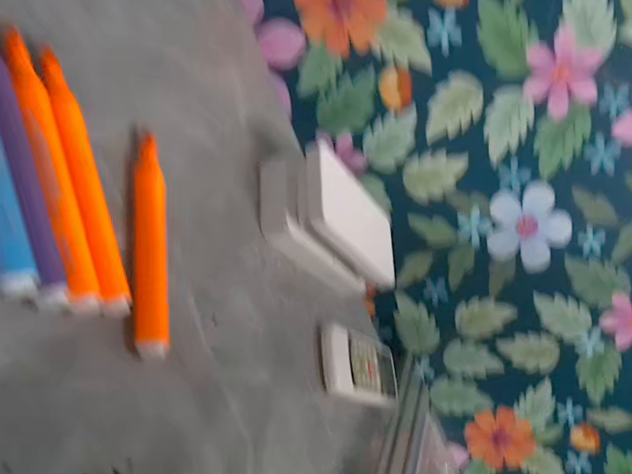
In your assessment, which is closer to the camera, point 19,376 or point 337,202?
point 19,376

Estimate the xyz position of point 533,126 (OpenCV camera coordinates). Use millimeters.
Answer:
(215, -101, 565)

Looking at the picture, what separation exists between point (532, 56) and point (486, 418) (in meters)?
0.403

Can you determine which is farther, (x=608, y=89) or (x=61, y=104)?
(x=608, y=89)

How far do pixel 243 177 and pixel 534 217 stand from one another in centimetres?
31.2

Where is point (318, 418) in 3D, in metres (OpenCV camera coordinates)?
(0.004, 0.132, 0.459)

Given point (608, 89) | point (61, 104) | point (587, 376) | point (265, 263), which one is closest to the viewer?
point (61, 104)

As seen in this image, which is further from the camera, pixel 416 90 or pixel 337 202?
pixel 416 90

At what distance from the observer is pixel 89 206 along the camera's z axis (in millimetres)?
298

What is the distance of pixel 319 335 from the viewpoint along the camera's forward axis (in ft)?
1.641

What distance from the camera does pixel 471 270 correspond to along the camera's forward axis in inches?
25.19

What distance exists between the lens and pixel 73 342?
0.940 ft

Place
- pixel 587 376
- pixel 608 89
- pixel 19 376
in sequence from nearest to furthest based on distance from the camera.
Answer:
1. pixel 19 376
2. pixel 608 89
3. pixel 587 376

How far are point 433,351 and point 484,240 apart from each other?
0.147 meters

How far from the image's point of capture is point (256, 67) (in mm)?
530

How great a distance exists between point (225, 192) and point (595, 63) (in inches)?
13.95

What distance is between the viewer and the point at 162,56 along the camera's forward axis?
1.346ft

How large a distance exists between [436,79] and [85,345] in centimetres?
41.0

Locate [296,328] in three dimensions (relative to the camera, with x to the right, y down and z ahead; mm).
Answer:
(-13, 68, 469)

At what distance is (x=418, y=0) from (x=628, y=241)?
308 millimetres

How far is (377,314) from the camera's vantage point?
0.695 meters

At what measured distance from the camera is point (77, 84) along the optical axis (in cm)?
33.6

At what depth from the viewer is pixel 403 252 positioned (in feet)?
2.160
